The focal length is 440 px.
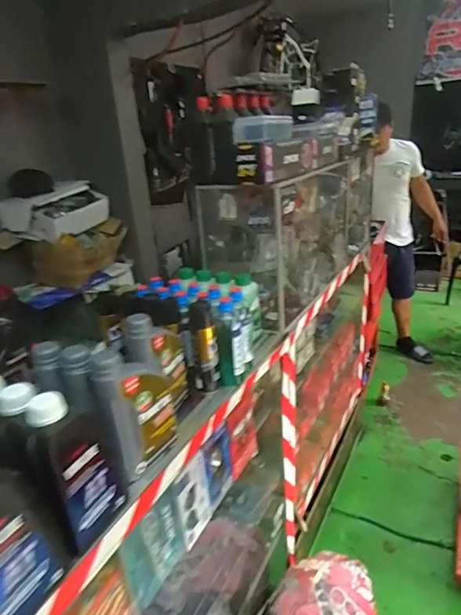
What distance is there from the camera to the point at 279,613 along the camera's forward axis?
1198 millimetres

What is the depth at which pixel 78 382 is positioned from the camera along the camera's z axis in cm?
69.2

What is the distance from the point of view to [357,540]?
5.841 ft

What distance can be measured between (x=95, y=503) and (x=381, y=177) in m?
2.534

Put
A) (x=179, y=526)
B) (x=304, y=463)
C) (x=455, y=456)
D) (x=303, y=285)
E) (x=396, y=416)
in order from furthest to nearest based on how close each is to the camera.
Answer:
1. (x=396, y=416)
2. (x=455, y=456)
3. (x=304, y=463)
4. (x=303, y=285)
5. (x=179, y=526)

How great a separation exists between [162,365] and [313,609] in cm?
84.1

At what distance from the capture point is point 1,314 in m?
1.852

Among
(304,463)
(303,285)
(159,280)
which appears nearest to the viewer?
(159,280)

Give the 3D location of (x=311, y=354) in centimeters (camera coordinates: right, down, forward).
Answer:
(26.5, 15.5, 144.5)

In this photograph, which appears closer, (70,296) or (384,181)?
(70,296)

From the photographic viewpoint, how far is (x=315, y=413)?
1.601m

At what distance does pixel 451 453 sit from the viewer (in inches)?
84.21

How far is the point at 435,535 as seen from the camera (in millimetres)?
1729

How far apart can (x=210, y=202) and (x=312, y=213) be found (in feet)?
0.976

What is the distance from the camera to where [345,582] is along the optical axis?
4.033 feet

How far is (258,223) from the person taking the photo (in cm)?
111.7

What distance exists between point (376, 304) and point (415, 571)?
47.04 inches

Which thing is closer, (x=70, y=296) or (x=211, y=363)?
(x=211, y=363)

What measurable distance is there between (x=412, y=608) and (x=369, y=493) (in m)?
0.459

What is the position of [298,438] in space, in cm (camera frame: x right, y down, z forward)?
(22.5, 43.5, 146.7)

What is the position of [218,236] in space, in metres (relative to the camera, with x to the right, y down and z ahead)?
(-0.032, -0.190, 1.183)

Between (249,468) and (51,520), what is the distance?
867mm

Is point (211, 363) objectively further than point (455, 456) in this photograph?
No
